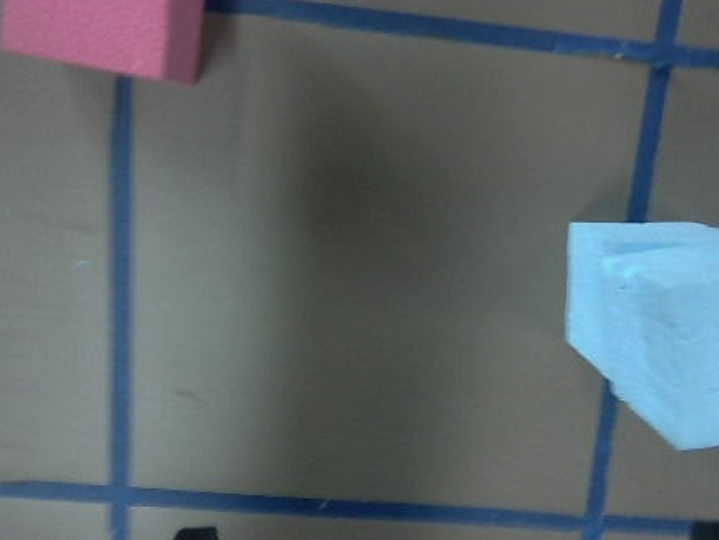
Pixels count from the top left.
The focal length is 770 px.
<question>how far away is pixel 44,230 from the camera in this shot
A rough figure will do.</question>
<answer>Pixel 44,230 sits about 0.36 metres away.</answer>
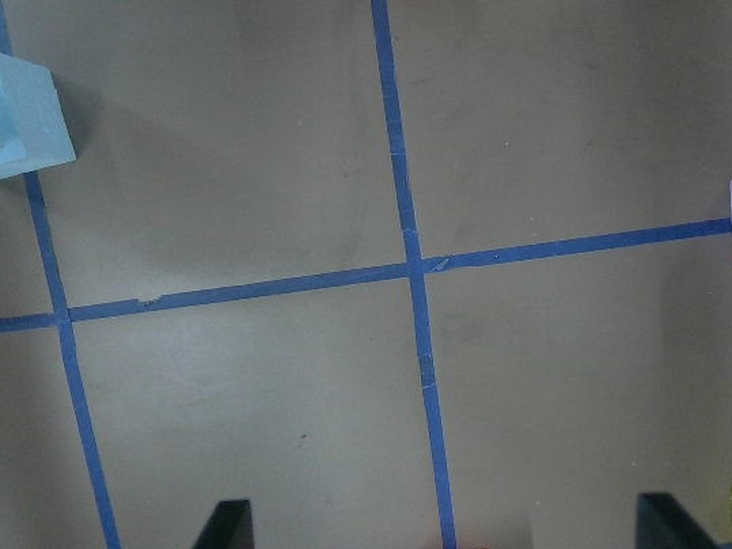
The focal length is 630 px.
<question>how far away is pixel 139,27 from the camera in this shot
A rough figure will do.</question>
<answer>Pixel 139,27 sits about 0.41 metres away.</answer>
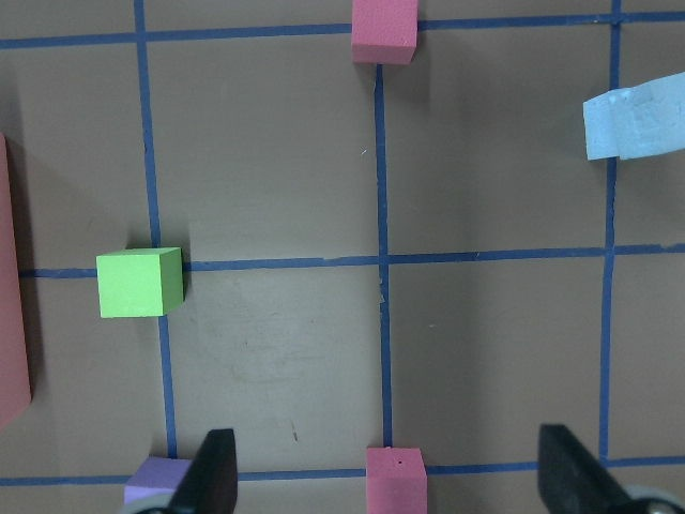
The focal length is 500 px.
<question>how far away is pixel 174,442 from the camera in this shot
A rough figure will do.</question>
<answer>Pixel 174,442 sits about 0.55 metres away.</answer>
